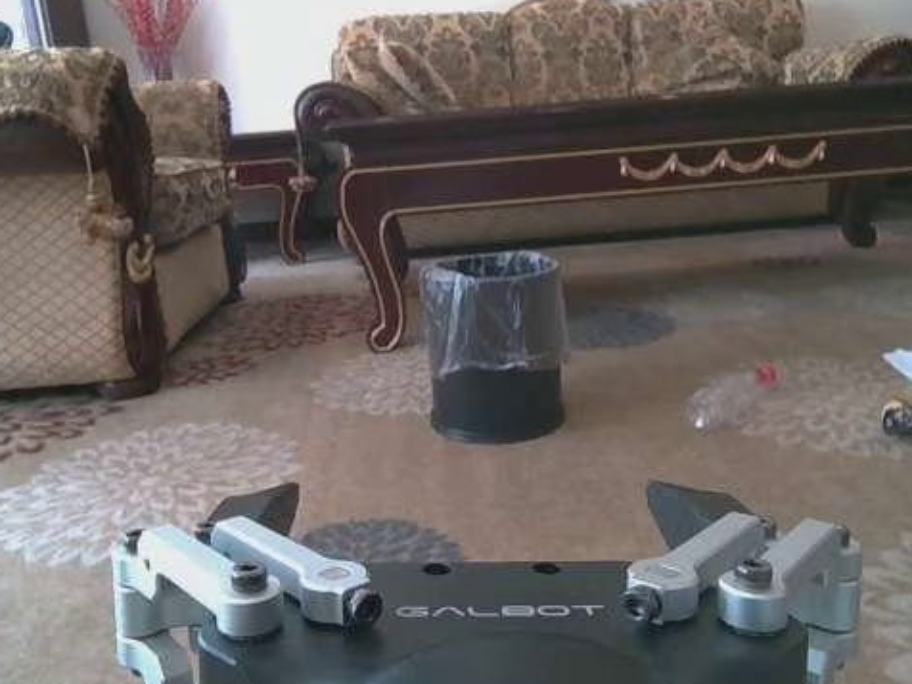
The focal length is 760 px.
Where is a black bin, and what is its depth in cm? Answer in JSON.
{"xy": [495, 305], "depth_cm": 111.6}
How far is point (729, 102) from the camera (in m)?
1.57
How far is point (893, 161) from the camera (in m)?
1.65
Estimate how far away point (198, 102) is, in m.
2.15
